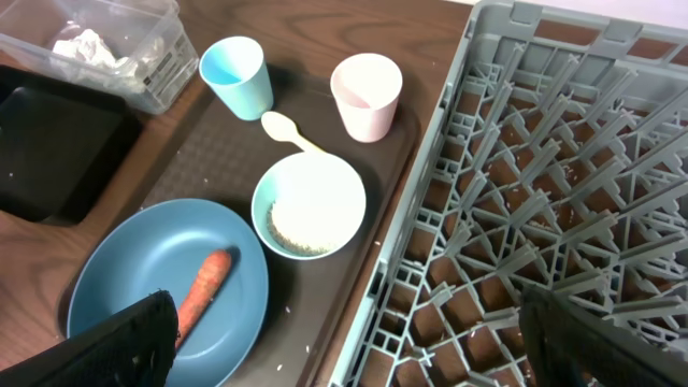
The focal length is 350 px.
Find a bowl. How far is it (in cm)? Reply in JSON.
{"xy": [312, 182], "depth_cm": 40.5}
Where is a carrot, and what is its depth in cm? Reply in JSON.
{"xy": [213, 272], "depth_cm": 36.4}
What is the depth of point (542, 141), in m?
0.40
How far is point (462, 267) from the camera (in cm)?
36.0
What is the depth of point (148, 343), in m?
0.08
